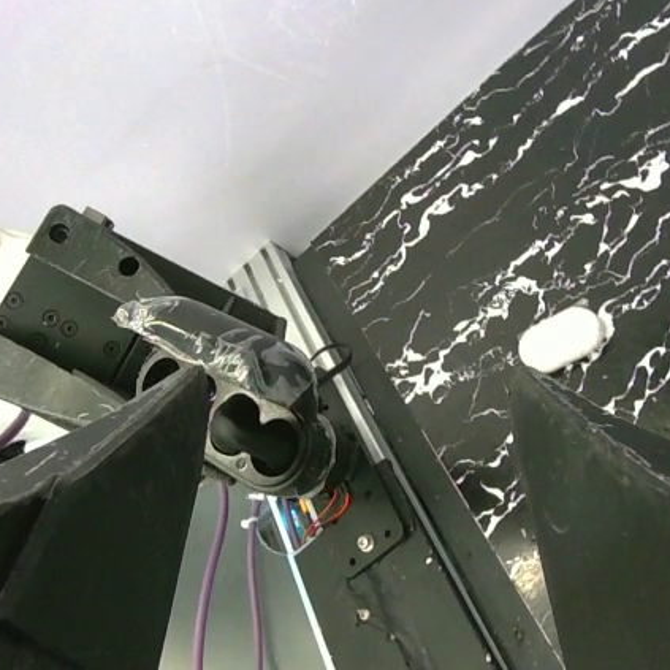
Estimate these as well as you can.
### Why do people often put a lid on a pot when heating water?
A lid traps heat and steam, so the water boils faster.

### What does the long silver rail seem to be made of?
Metal, probably aluminium.

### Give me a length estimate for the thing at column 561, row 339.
2.7 in

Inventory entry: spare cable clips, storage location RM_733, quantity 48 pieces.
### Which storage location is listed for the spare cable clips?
The spare cable clips are listed at storage location RM_733.

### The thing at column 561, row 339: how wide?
1.5 in

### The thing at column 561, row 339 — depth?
19.2 in

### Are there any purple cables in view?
Yes, on the left side.

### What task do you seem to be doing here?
Possibly reaching toward a tabletop item.

